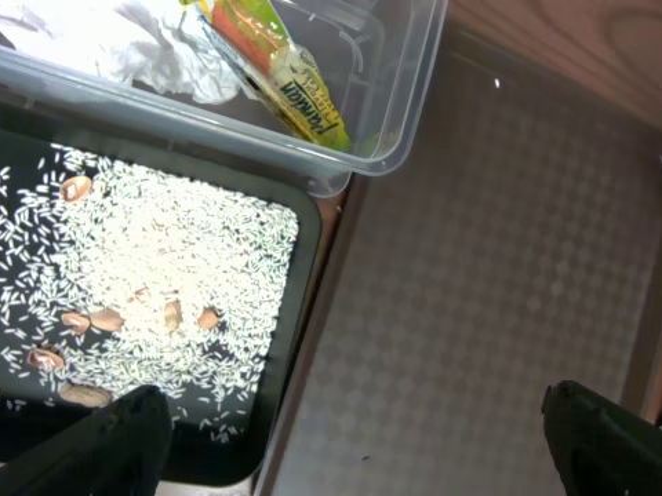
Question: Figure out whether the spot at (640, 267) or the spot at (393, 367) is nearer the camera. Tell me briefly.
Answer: the spot at (393, 367)

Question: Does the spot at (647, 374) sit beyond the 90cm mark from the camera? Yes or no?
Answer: No

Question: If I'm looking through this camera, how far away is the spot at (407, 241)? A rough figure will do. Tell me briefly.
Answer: Somewhere near 33cm.

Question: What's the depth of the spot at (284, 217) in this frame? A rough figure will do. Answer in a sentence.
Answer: It's roughly 31cm from the lens.

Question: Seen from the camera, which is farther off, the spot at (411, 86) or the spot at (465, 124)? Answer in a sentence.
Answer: The spot at (465, 124) is deeper.

